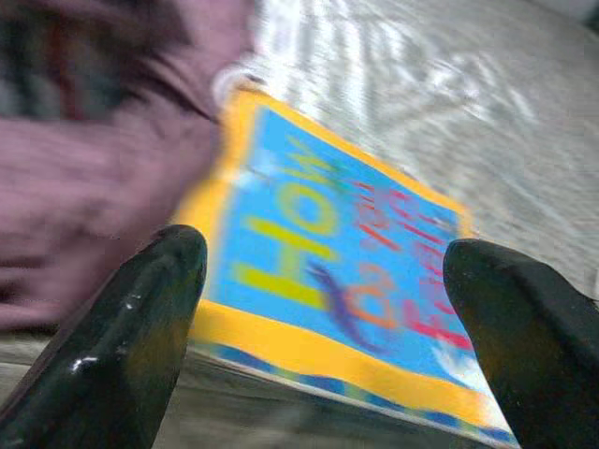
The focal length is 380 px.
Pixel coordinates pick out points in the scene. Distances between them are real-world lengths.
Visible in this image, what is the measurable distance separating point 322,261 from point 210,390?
0.238 feet

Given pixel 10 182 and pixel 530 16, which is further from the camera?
pixel 530 16

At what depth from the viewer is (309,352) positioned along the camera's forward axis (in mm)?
144

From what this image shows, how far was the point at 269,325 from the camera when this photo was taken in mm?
142

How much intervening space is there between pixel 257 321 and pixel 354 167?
13.8 centimetres

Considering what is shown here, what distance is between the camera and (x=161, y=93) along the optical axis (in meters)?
0.18

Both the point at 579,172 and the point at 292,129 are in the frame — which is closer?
the point at 292,129

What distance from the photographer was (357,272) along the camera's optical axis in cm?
18.6

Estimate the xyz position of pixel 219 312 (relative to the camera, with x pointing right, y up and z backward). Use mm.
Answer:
(-29, -31, -134)

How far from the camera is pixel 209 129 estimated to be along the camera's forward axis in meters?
0.17

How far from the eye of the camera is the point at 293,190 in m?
0.20

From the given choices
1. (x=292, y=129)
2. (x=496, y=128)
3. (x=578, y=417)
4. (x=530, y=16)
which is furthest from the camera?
(x=530, y=16)

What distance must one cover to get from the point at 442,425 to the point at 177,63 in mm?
199

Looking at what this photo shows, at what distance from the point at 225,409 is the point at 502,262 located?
12.6 centimetres

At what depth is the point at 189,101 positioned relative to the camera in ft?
0.59

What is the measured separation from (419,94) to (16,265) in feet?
1.33

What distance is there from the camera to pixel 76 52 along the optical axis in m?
0.18

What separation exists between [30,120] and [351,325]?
0.522 ft

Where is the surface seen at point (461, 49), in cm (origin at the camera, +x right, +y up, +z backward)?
(25.5, 28.4, -60.5)

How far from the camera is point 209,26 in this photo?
279 millimetres

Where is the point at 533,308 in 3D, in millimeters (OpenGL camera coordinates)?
(40, -14, -66)

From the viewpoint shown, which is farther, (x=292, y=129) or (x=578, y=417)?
(x=292, y=129)

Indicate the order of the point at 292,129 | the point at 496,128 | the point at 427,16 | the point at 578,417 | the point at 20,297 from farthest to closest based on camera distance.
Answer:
the point at 427,16 → the point at 496,128 → the point at 292,129 → the point at 20,297 → the point at 578,417
